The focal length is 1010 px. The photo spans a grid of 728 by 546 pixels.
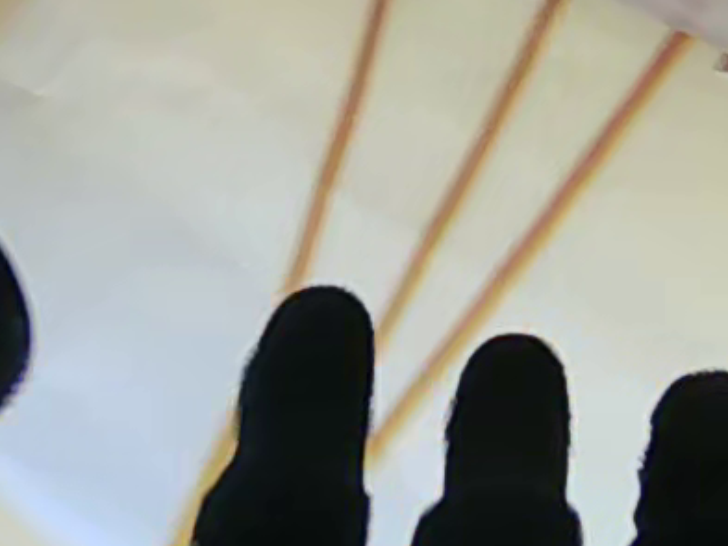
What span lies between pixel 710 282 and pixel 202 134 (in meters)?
0.282

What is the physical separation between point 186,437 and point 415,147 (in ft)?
0.638

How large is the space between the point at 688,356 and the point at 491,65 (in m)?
0.175

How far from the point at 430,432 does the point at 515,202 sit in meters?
0.121

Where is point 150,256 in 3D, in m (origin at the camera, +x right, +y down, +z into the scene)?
(-0.115, -0.009, 0.562)

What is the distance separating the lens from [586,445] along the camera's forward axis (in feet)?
1.535

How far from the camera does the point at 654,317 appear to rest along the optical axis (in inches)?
18.31

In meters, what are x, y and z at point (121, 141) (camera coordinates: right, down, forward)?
(-0.135, -0.073, 0.581)

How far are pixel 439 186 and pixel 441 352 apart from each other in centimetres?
8.5

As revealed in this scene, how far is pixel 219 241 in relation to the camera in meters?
0.553

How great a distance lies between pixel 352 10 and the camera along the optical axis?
0.548 metres

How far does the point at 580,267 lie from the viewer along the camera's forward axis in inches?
18.97

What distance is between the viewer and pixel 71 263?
0.572 m

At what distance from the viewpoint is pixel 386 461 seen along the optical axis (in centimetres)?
50.1

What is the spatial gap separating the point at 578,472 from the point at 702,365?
7.6 cm

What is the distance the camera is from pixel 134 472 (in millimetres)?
543

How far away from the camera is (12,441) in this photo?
566mm

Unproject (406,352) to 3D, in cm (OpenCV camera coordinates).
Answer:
(2.2, 4.0, 50.7)
